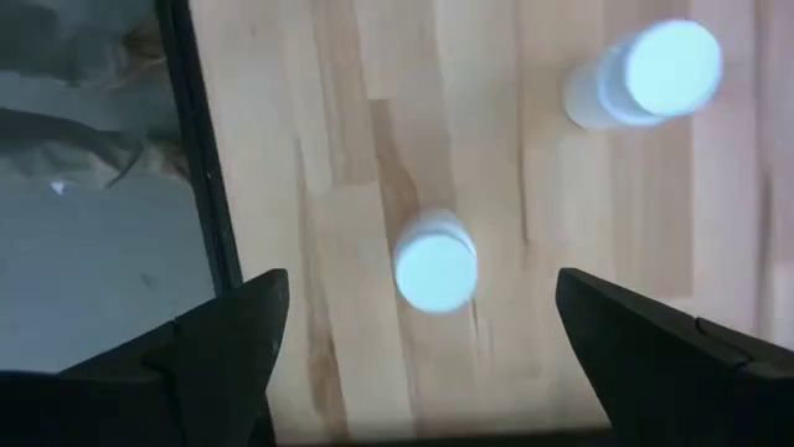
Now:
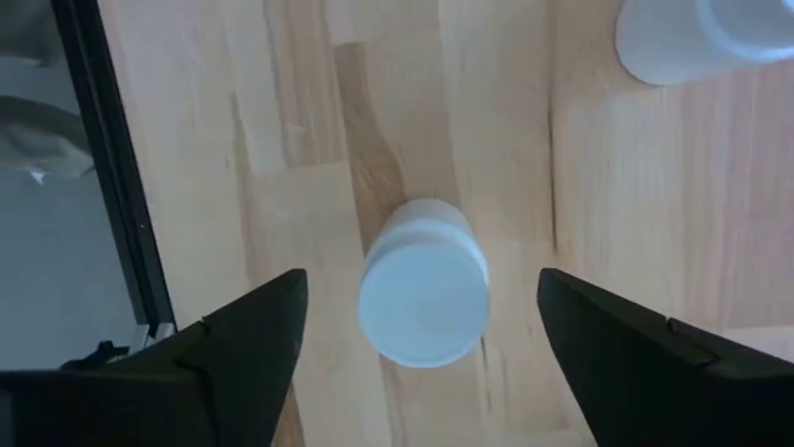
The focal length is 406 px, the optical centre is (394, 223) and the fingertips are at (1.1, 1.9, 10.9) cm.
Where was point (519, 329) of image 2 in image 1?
[501, 303]
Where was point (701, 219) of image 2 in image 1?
[625, 221]
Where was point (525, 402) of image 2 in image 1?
[505, 357]
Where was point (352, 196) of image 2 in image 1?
[381, 206]
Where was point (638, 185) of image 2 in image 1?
[582, 198]
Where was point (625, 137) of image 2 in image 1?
[572, 165]
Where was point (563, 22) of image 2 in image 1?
[528, 87]
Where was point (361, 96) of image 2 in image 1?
[388, 135]
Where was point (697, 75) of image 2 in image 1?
[613, 125]
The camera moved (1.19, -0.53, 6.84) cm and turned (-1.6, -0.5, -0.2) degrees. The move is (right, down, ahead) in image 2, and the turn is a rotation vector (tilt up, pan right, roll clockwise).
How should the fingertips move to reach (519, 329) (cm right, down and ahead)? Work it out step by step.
Same point in image 1: (501, 303)
Lens distortion: small
Corrected for the turn = (501, 303) rotated by (1.6, 0.5, 0.2) degrees = (504, 292)
Disparity in y = 292 - 329 = -37 px
Pixels from centre = 292 - 223 = 69 px
Depth = (focal length · move down - pixels from centre · move ahead) / disparity = (406 · (-0.53) - 69 · 6.84) / (-37) = (-215.18 - 471.96) / (-37) = -687.14 / (-37) = 18.6 cm
Right of the camera = (x - centre x) · depth / focal length = (519 - 394) · 18.6 / 406 = 5.7 cm
Down from the camera = (y - centre y) · depth / focal length = (329 - 223) · 18.6 / 406 = 4.9 cm
Offset = (right, down, depth) - fingertips = (5.7, 4.9, 18.6) - (1.1, 1.9, 10.9) = (4.6, 3.0, 7.7) cm
If I closed now, would that point be between the fingertips? no
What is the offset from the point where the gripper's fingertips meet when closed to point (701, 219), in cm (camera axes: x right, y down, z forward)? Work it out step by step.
Same point in image 1: (625, 221)
Lens distortion: small
Corrected for the turn = (625, 221) rotated by (1.6, 0.5, 0.2) degrees = (630, 210)
Disparity in x = 630 - 701 = -71 px
Pixels from centre = 630 - 394 = 236 px
Depth = (focal length · move right - pixels from centre · move ahead) / disparity = (406 · 1.19 - 236 · 6.84) / (-71) = (483.14 - 1614.24) / (-71) = -1131.1 / (-71) = 15.9 cm
Right of the camera ≈ 12.2 cm
Down from the camera ≈ -0.2 cm
Offset = (right, down, depth) - fingertips = (12.2, -0.2, 15.9) - (1.1, 1.9, 10.9) = (11.1, -2.1, 5.0) cm
If I closed now, would that point be between the fingertips? no
